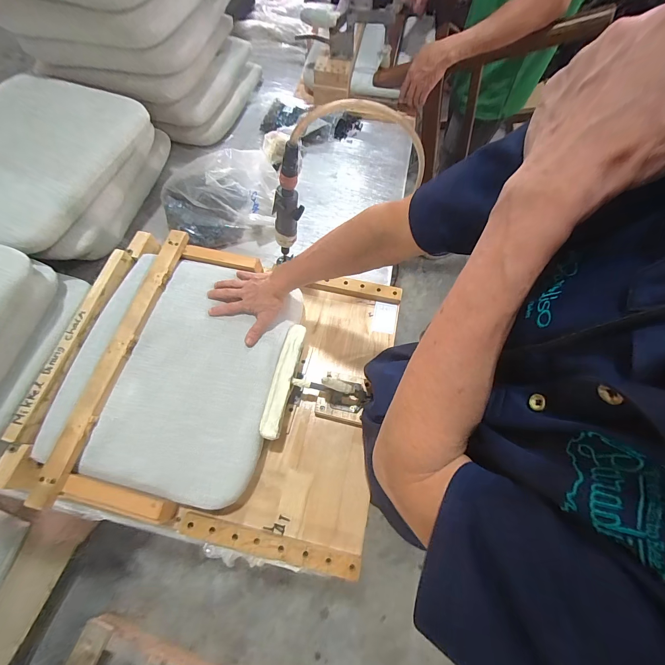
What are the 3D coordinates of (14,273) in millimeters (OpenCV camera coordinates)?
(-564, -104, 555)

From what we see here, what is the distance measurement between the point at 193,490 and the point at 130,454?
0.125 metres

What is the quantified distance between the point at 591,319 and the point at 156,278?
0.682 m

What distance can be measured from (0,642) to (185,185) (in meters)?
1.429

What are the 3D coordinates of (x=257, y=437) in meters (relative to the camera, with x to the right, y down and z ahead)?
(-0.126, 0.176, 0.524)

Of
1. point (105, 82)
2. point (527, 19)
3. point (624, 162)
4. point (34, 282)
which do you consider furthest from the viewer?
point (105, 82)

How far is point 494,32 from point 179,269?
0.863m

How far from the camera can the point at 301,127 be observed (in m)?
0.886

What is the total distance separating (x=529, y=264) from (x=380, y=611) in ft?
4.371

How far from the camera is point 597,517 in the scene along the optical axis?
0.144 metres

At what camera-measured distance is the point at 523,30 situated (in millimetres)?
703

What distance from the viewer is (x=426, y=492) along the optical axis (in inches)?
8.70

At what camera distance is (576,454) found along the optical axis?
0.171m

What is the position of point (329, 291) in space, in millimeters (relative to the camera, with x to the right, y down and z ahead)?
(-7, -93, 709)

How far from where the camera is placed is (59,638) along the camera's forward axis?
3.174 feet

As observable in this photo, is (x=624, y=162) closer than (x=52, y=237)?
Yes

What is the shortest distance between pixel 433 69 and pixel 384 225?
0.703 meters

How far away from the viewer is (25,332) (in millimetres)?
586

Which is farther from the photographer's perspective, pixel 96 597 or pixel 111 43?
pixel 96 597

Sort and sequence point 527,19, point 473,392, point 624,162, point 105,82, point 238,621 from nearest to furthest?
1. point 624,162
2. point 473,392
3. point 527,19
4. point 105,82
5. point 238,621

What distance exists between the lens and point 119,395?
21.39 inches

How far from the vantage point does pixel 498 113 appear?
98.8cm

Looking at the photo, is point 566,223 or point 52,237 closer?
point 566,223
